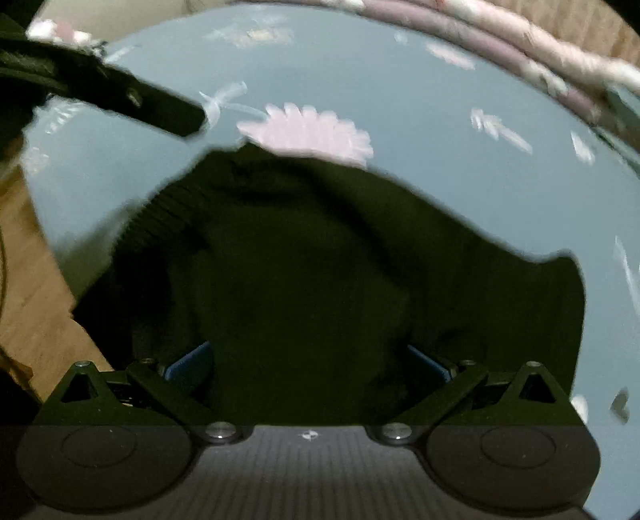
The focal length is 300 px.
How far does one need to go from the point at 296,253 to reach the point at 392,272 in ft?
0.202

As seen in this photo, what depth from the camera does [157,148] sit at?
0.907ft

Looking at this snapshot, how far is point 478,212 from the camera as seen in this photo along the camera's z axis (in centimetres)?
24.7

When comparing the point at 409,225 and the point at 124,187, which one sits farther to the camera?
the point at 124,187

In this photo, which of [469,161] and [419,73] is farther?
[419,73]

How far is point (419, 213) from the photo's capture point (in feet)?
0.629

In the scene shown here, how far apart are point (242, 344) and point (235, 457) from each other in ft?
0.385

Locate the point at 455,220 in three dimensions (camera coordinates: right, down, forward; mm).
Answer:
(107, -40, 200)

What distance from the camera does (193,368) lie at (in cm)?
11.0

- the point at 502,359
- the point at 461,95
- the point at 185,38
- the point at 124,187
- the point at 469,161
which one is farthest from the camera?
the point at 185,38

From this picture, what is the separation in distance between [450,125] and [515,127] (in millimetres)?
163

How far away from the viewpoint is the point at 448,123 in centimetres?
33.2

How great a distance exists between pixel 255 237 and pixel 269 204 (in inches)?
0.96

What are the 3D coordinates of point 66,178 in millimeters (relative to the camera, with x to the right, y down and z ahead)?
(-299, -118, 257)

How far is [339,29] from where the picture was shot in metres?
0.576

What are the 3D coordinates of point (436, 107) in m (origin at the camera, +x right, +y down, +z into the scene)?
(0.182, -0.244, 0.355)

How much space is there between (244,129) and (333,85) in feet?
0.552

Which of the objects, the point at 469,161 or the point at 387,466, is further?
the point at 469,161

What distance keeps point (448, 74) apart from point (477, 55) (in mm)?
413

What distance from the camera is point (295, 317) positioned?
169 mm

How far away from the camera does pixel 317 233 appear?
184 millimetres

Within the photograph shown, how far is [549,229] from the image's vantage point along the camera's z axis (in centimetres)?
24.6

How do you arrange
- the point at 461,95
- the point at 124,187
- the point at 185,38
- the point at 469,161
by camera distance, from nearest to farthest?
1. the point at 124,187
2. the point at 469,161
3. the point at 461,95
4. the point at 185,38
